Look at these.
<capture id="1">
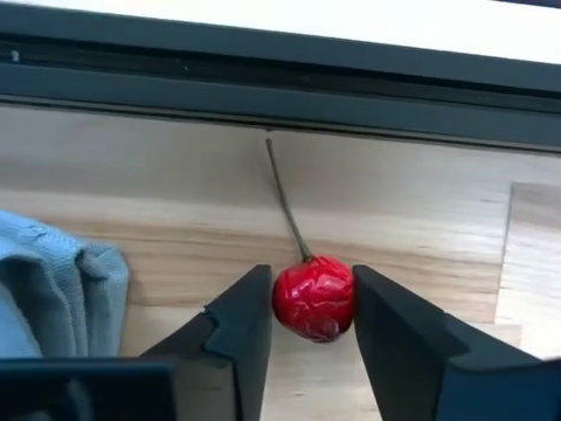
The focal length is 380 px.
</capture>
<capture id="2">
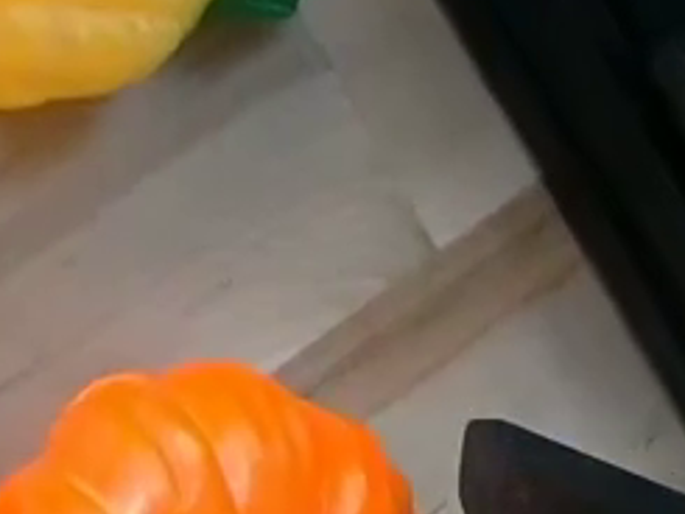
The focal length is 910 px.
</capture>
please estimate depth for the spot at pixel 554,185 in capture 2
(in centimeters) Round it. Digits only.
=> 15
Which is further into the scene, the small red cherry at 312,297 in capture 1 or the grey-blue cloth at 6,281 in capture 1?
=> small red cherry
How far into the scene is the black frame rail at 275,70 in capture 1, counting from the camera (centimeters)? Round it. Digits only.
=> 9
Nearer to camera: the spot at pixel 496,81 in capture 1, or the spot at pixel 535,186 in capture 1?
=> spot at pixel 496,81 in capture 1
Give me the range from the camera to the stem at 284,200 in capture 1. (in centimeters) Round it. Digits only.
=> 11
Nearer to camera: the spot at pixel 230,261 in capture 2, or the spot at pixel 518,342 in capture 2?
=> spot at pixel 230,261 in capture 2
